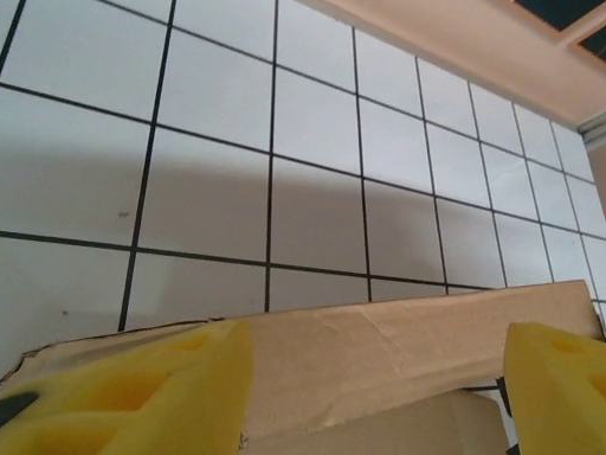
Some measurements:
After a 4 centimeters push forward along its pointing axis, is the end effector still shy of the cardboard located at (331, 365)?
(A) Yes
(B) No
(A) Yes
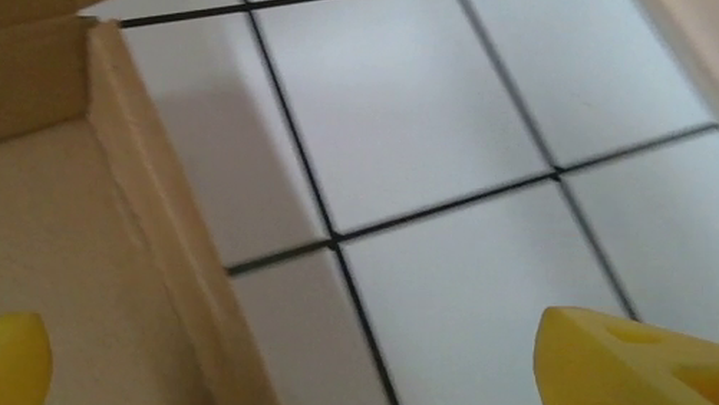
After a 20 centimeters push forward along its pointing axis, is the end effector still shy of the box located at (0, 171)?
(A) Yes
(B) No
(B) No
